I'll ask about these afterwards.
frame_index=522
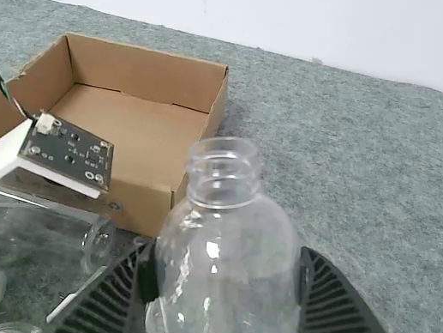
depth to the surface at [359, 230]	0.281 m
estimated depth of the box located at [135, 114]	0.358 m
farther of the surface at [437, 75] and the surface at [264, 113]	The surface at [437, 75]
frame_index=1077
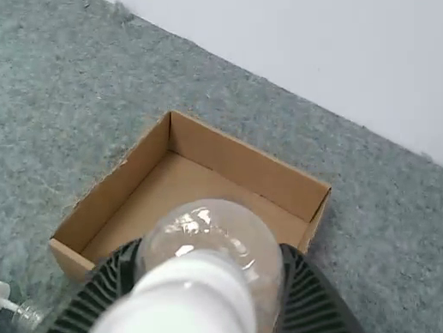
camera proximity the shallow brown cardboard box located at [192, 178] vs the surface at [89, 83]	The shallow brown cardboard box located at [192, 178]
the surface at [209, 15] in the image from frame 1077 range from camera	0.459 m
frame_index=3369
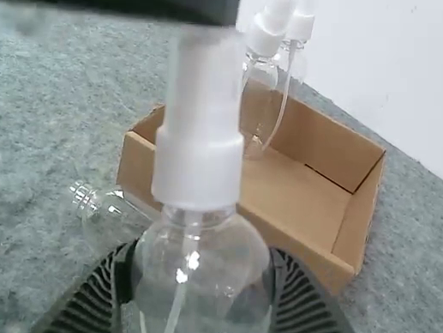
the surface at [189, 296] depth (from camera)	0.104 m
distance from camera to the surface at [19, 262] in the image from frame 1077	0.299 m
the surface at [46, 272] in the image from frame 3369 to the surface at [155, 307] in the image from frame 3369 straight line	0.131 m
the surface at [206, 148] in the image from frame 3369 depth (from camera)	0.091 m
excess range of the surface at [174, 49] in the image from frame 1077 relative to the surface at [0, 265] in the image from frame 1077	0.178 m
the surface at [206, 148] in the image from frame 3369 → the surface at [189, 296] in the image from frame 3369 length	0.042 m
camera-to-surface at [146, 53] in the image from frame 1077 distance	0.462 m
